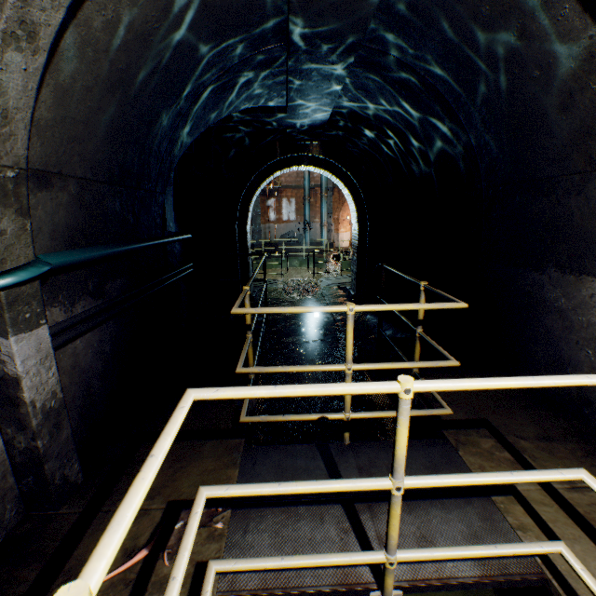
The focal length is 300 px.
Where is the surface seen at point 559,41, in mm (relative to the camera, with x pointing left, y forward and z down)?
(-2008, 2291, -1972)

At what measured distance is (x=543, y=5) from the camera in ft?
7.17

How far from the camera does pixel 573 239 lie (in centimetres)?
284

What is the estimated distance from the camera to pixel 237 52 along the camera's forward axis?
3.32m

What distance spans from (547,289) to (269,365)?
14.3 feet

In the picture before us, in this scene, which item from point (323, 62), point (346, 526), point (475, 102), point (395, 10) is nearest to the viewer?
point (346, 526)

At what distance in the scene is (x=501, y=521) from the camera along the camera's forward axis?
1.93 meters

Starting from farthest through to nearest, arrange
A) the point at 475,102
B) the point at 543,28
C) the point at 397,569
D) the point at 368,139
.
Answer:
1. the point at 368,139
2. the point at 475,102
3. the point at 543,28
4. the point at 397,569

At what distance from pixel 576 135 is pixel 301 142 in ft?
20.2

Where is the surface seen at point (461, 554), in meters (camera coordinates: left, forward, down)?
(-0.82, 1.49, 1.29)

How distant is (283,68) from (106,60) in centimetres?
260

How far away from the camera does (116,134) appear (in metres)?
2.73

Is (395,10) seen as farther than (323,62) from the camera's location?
No

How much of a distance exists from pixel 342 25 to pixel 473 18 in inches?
46.9

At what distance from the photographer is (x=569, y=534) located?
183 centimetres

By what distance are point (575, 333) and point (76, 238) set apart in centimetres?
463

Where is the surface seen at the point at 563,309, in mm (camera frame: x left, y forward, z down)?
(-2666, 2988, 117)

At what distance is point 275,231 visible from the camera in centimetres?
2175

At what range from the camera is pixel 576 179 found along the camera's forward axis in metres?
2.71

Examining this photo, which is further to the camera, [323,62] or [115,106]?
[323,62]

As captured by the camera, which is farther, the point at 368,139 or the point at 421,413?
the point at 368,139

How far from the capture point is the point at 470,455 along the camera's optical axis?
244cm

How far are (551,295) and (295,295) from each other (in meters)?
8.62
